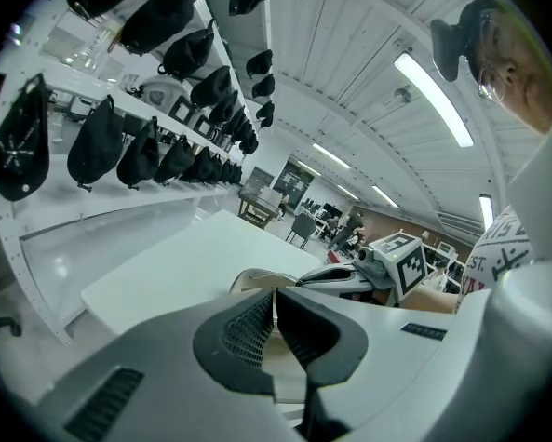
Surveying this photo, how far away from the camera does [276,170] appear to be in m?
4.135

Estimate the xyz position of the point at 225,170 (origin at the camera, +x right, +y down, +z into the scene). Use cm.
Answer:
(-45.8, -46.1, 119.7)

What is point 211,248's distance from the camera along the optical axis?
32.8 cm

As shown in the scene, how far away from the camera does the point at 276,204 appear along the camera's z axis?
2.773m

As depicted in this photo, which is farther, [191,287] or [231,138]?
[231,138]

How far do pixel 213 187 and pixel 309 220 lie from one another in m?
1.673

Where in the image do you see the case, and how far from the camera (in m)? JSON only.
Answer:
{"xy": [251, 281], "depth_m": 0.241}

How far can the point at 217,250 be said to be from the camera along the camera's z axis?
1.098ft

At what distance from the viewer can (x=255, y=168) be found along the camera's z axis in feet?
13.695

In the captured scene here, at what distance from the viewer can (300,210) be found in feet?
14.187

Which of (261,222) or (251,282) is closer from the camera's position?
(251,282)

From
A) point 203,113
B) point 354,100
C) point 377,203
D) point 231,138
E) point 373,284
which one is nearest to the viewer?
point 373,284

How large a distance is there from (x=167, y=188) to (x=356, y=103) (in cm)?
283.1

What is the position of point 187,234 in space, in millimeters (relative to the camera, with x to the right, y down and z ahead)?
(-220, 36, 315)

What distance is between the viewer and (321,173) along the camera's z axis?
4.010 meters

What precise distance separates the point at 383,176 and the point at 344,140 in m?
1.522

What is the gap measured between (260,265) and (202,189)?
3.658 ft

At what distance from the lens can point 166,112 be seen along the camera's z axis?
1.565ft
